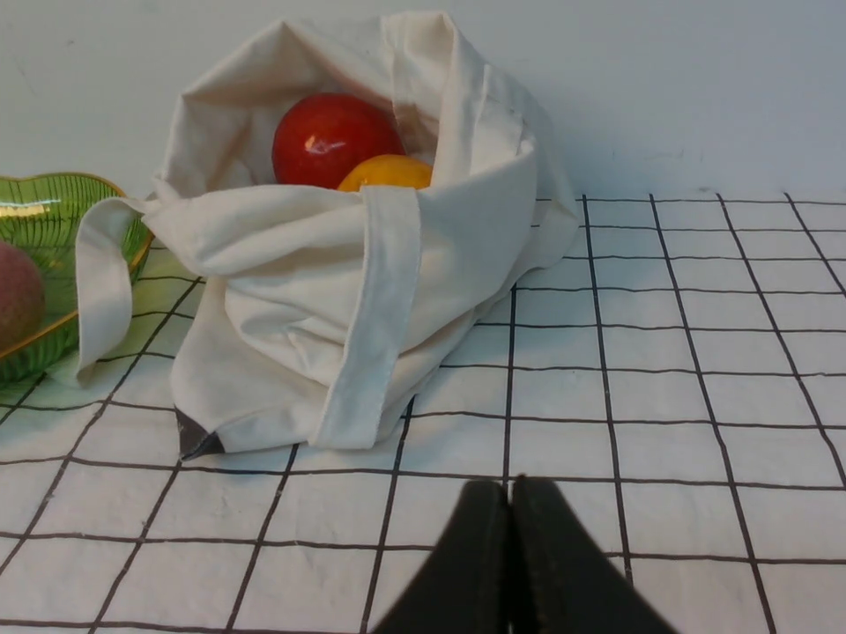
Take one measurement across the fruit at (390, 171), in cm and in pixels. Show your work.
Physical size: about 4.9 cm
Edges: (348, 173), (432, 171)
Size in pixels = sqrt((432 - 348)^2 + (173 - 171)^2) = 84 px
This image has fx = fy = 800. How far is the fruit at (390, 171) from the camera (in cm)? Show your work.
Depth = focal length * physical size / size in pixels = 800 * 4.9 / 84 = 46.7 cm
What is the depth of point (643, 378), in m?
0.426
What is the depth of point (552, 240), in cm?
52.1
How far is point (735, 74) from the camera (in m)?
0.558
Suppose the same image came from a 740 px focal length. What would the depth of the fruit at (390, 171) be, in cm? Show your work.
Depth = focal length * physical size / size in pixels = 740 * 4.9 / 84 = 43.2 cm
